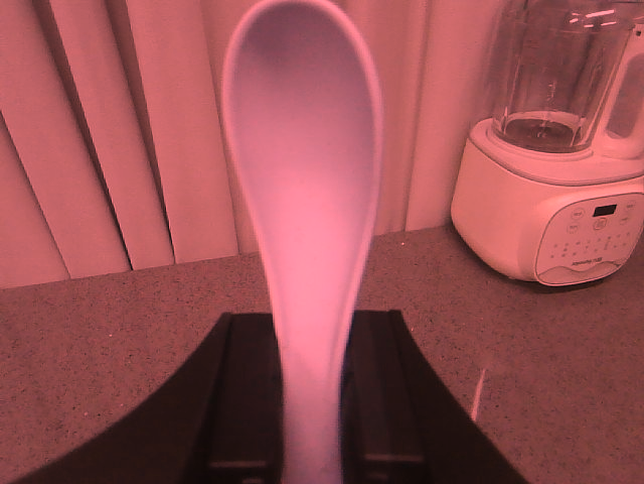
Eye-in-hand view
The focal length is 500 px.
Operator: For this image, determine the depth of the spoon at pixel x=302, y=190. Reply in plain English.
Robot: Looks like 107 mm.
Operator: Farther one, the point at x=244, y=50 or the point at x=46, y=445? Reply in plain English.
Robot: It's the point at x=46, y=445.
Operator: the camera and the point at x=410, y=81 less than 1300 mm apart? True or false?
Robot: true
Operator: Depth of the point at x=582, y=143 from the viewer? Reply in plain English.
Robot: About 622 mm.
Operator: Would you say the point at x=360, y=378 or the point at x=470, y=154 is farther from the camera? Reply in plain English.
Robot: The point at x=470, y=154 is further.
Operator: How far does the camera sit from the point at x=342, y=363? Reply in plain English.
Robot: It's 96 mm away.
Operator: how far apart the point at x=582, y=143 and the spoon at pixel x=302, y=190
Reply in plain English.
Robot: Estimated: 623 mm.
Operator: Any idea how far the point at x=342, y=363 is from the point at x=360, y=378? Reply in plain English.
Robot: Close to 9 mm.
